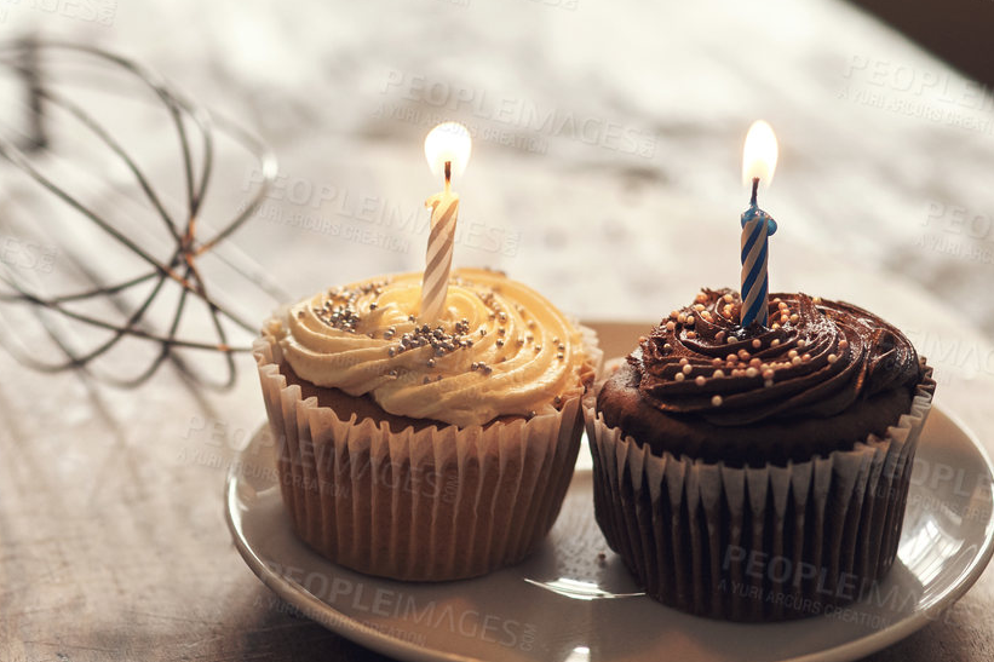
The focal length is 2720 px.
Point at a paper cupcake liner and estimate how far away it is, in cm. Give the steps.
Location: (757, 521)
Edge pixels: (602, 529), (903, 516)
Span in the image = √((903 − 602)² + (529 − 516)²) = 301 px
Physical span ≈ 6.0 cm
Depth = focal length × physical span ÷ span in the image = 2720 × 6.0 ÷ 301 = 54.2 cm
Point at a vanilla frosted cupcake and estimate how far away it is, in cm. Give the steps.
Location: (426, 421)
Edge pixels: (275, 435), (581, 404)
Span in the image = √((581 − 275)² + (435 − 404)²) = 308 px
Physical span ≈ 6.3 cm
Depth = focal length × physical span ÷ span in the image = 2720 × 6.3 ÷ 308 = 55.6 cm
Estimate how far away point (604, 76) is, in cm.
81.6
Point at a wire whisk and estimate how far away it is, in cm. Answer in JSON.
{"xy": [82, 197], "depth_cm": 74.6}
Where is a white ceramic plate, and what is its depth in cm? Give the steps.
Location: (607, 604)
Edge pixels: (266, 585), (983, 566)
Span in the image = √((983 − 266)² + (585 − 566)²) = 717 px
Physical span ≈ 14.5 cm
Depth = focal length × physical span ÷ span in the image = 2720 × 14.5 ÷ 717 = 55.0 cm
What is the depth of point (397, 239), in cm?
71.4
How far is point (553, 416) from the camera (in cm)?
55.4
